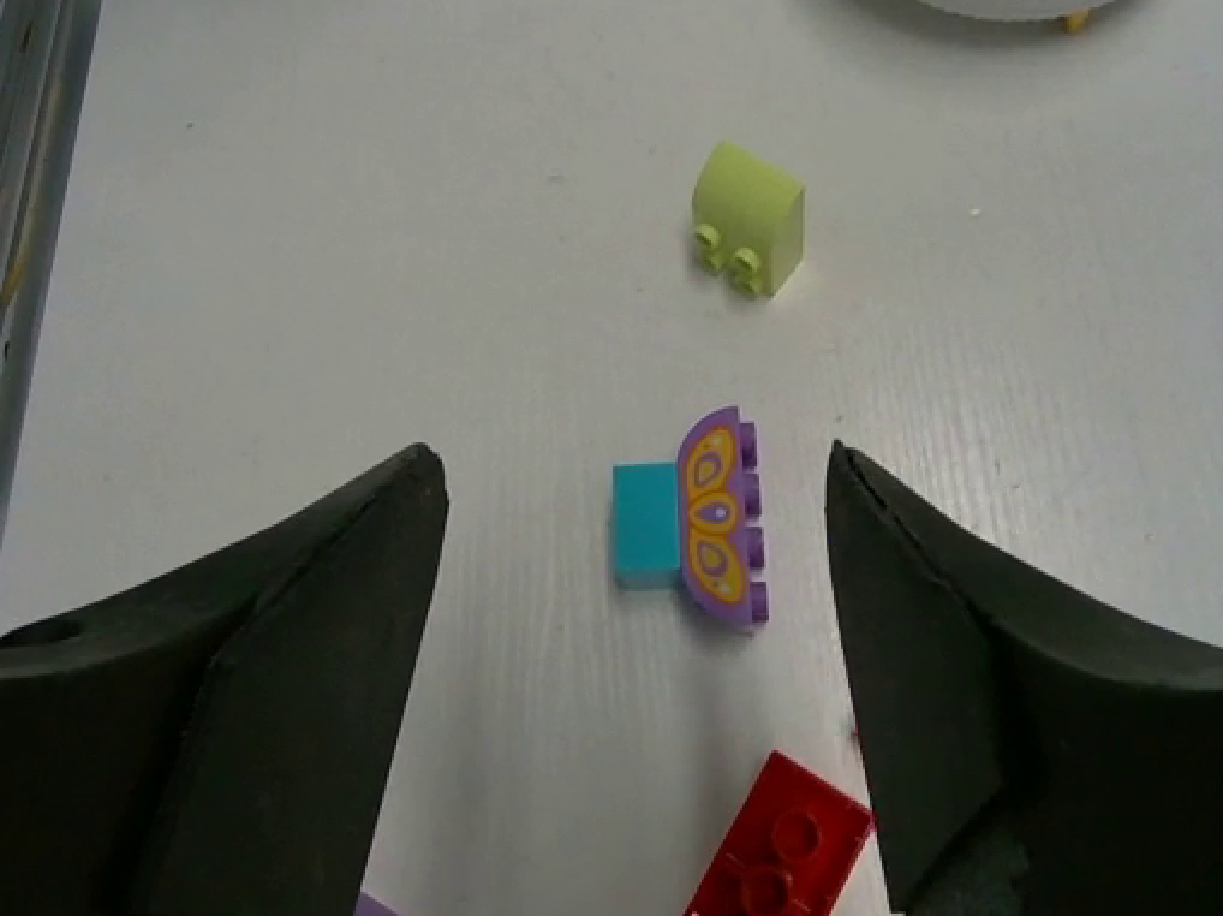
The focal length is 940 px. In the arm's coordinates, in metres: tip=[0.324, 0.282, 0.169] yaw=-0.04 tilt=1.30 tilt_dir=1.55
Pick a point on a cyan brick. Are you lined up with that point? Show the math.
Cyan brick: at (647, 522)
Where the gripper would land if it went straight down: (695, 619)
Error right in the image ≈ -0.012 m
Error up in the image ≈ 0.023 m
Image right, in the arm's axes = (cos(yaw), sin(yaw)) = (cos(-0.04), sin(-0.04)) = (0.999, -0.040)
Image up, in the arm's axes = (-sin(yaw), cos(yaw)) = (0.040, 0.999)
Move = error right × image right + error up × image up = -0.012 × (0.999, -0.040) + 0.023 × (0.040, 0.999) = (-0.011, 0.023) m
Goal = tip + move = (0.324, 0.282) + (-0.011, 0.023) = (0.313, 0.305) m
Distance to move = √((-0.011)² + 0.023²) = 0.025 m
Lined up (within 0.02 m)? 0.025 ≥ 0.02, so no
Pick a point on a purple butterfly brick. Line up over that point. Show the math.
Purple butterfly brick: at (726, 518)
Where the gripper would land if it went straight down: (695, 619)
Error right in the image ≈ 0.011 m
Error up in the image ≈ 0.023 m
Image right, in the arm's axes = (cos(yaw), sin(yaw)) = (cos(-0.04), sin(-0.04)) = (0.999, -0.040)
Image up, in the arm's axes = (-sin(yaw), cos(yaw)) = (0.040, 0.999)
Move = error right × image right + error up × image up = 0.011 × (0.999, -0.040) + 0.023 × (0.040, 0.999) = (0.012, 0.023) m
Goal = tip + move = (0.324, 0.282) + (0.012, 0.023) = (0.336, 0.305) m
Distance to move = √(0.012² + 0.023²) = 0.026 m
Lined up before moving (within 0.02 m)? 0.026 ≥ 0.02, so no
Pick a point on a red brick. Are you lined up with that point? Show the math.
Red brick: at (774, 845)
Where the gripper would land if it went straight down: (695, 619)
Error right in the image ≈ 0.022 m
Error up in the image ≈ -0.061 m
Image right, in the arm's axes = (cos(yaw), sin(yaw)) = (cos(-0.04), sin(-0.04)) = (0.999, -0.040)
Image up, in the arm's axes = (-sin(yaw), cos(yaw)) = (0.040, 0.999)
Move = error right × image right + error up × image up = 0.022 × (0.999, -0.040) + (-0.061) × (0.040, 0.999) = (0.020, -0.062) m
Goal = tip + move = (0.324, 0.282) + (0.020, -0.062) = (0.344, 0.220) m
Distance to move = √(0.020² + (-0.062)²) = 0.065 m
Lined up (within 0.02 m)? 0.065 ≥ 0.02, so no
